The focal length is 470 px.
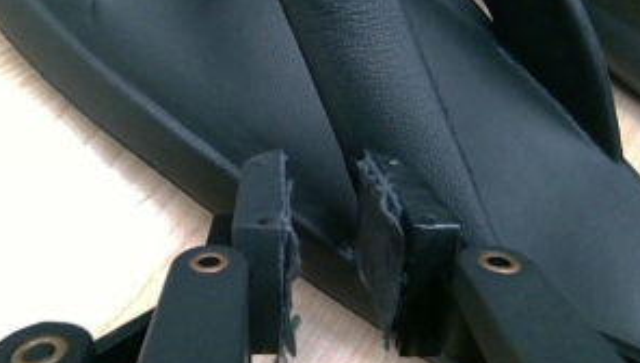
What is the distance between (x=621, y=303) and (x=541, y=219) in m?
0.03

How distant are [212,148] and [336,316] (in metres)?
0.07

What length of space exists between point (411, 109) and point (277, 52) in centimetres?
4.9

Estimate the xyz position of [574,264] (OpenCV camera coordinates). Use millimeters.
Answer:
(69, 23, 135)

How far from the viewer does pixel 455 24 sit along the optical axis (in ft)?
0.50

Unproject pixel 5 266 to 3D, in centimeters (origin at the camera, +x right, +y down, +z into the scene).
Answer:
(-7.6, 2.1, 10.6)

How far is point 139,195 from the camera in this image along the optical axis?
12.3 cm

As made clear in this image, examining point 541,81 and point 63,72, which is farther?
point 541,81

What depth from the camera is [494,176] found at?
0.14m

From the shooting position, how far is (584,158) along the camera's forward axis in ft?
0.52

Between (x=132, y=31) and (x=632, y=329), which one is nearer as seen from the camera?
(x=132, y=31)

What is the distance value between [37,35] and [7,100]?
34 mm

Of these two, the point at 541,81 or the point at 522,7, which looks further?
the point at 541,81

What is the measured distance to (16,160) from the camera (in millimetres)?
113

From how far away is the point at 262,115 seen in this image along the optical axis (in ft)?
0.35

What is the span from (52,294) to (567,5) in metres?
0.15

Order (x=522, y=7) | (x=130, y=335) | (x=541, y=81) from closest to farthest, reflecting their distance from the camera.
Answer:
1. (x=130, y=335)
2. (x=522, y=7)
3. (x=541, y=81)

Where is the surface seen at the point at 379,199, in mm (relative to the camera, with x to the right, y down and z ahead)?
(10, 3, 84)

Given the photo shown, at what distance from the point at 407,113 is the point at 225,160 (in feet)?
0.12

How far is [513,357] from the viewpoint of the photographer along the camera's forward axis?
0.184 feet

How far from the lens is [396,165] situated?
89mm

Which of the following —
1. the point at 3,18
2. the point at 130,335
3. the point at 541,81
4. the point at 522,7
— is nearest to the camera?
the point at 130,335

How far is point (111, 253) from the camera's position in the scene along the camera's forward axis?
0.383ft
